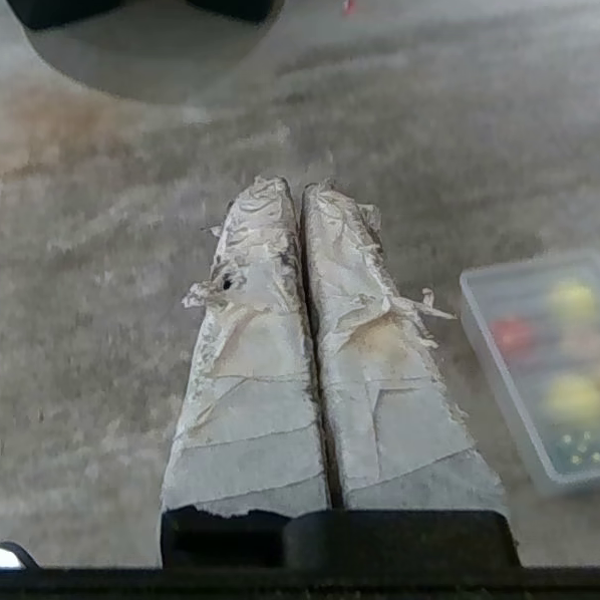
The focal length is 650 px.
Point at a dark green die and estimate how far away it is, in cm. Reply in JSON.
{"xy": [576, 451], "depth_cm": 67.9}
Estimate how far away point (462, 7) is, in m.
1.339
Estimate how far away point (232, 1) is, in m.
1.347
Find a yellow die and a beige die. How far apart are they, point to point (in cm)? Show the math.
Yellow die: pixel (575, 398), depth ≈ 71.3 cm
Beige die: pixel (584, 343), depth ≈ 75.4 cm
Offset in the image plane ≈ 6.3 cm
Depth offset = 75.4 − 71.3 = 4.1 cm
Straight-line distance = √(offset in the image plane² + depth offset²) = √(6.3² + 4.1²) = 7.5 cm
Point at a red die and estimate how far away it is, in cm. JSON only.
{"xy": [515, 333], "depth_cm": 77.0}
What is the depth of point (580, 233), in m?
0.925
